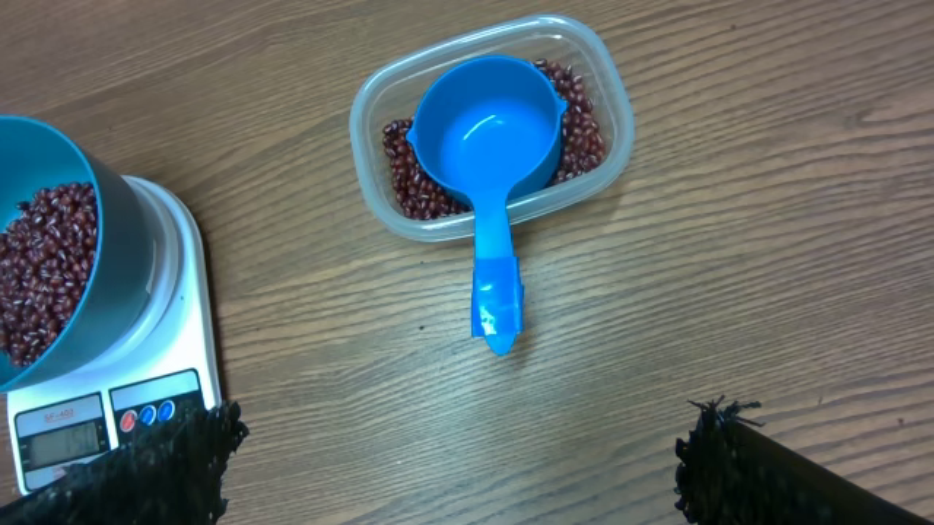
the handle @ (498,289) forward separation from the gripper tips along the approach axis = 14 centimetres
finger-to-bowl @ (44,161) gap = 37 centimetres
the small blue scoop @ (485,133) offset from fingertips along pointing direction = 25 centimetres
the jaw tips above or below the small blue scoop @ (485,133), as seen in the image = below
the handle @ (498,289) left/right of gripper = right
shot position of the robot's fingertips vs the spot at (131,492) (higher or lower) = higher
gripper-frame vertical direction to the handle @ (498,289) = down
